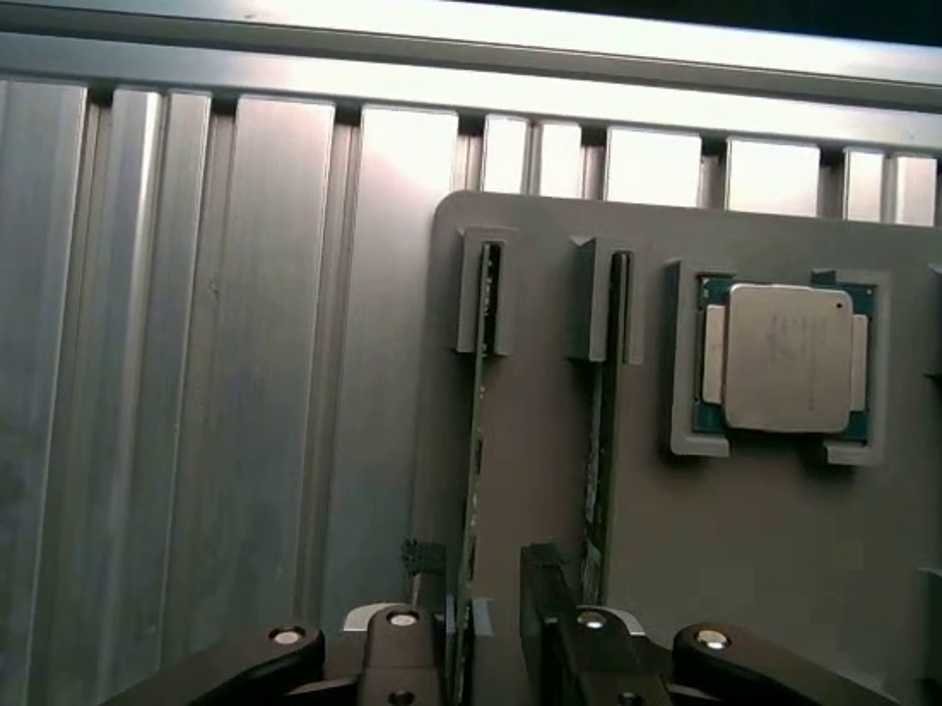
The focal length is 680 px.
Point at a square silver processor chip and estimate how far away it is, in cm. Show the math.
Location: (788, 334)
Endpoints: (786, 432), (790, 288)
Size in pixels = sqrt((790 - 786)^2 + (432 - 288)^2) = 144 px
Real size: about 4.2 cm
Depth = focal length * real size / size in pixels = 680 * 4.2 / 144 = 19.8 cm
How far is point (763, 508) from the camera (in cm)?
20.6
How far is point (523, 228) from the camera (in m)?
0.21
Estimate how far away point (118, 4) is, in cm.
21.3
